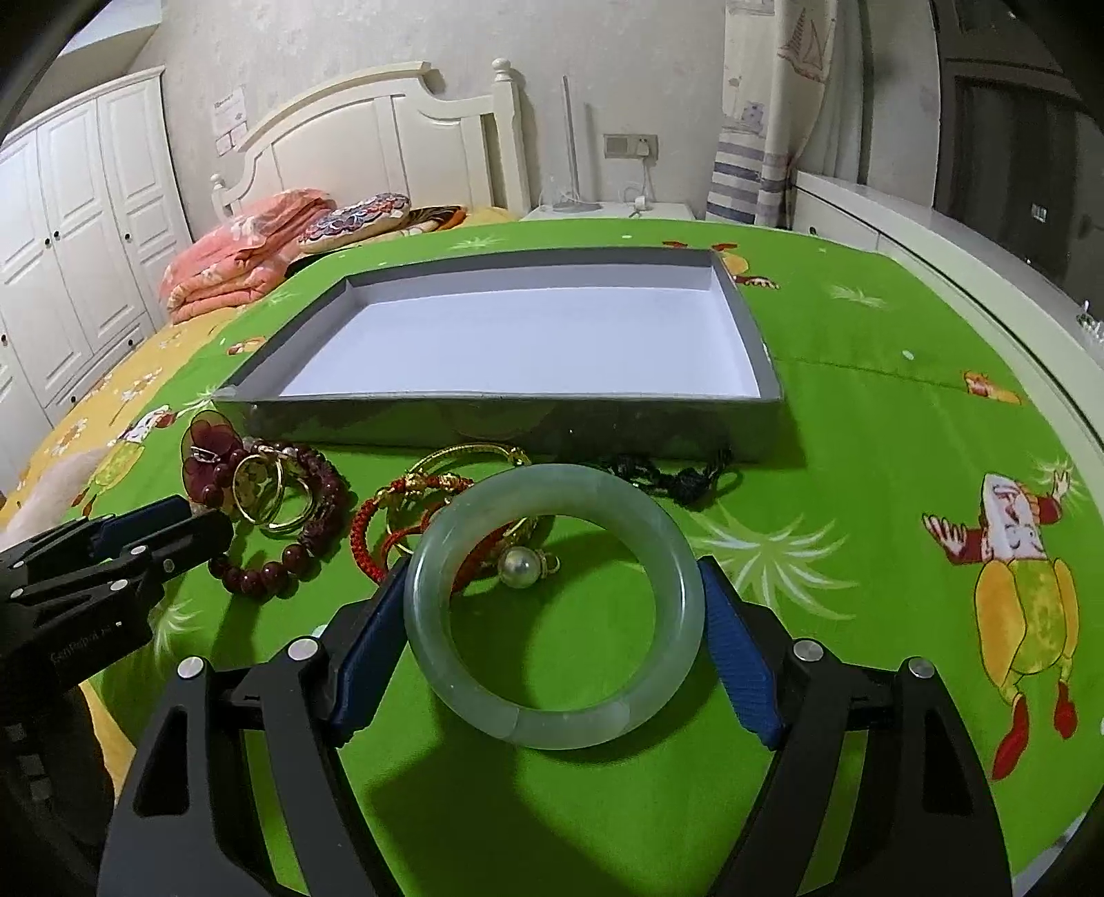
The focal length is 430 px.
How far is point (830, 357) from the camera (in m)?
0.210
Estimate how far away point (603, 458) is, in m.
0.168
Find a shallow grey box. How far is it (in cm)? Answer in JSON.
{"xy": [561, 353], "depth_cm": 22.8}
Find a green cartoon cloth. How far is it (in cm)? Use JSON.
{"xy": [868, 530], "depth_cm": 12.8}
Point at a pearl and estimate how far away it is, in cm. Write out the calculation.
Position in the image: (519, 565)
Opposite edges: (497, 567), (542, 567)
Apparent size = 542 - 497 = 45 px
True size ≈ 1.4 cm
Depth = focal length · true size / apparent size = 430 · 1.4 / 45 = 13.4 cm
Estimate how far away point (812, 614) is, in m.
0.112
